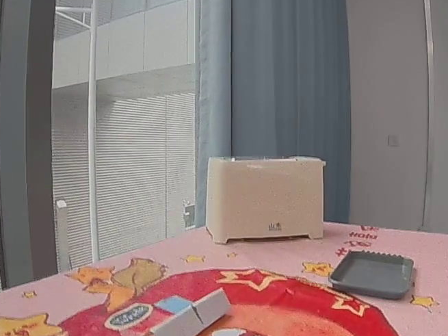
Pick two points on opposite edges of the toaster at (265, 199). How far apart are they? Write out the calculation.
Actual size ~ 23.7 cm
Edge pixels: (206, 200), (322, 199)
Apparent size = sqrt((322 - 206)**2 + (200 - 199)**2) = 116 px
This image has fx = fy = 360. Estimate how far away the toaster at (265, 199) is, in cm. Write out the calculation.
Depth = focal length * actual size / apparent size = 360 * 23.7 / 116 = 73.6 cm
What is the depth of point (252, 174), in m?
0.69
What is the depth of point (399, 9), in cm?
258.2
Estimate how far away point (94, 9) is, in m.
0.99
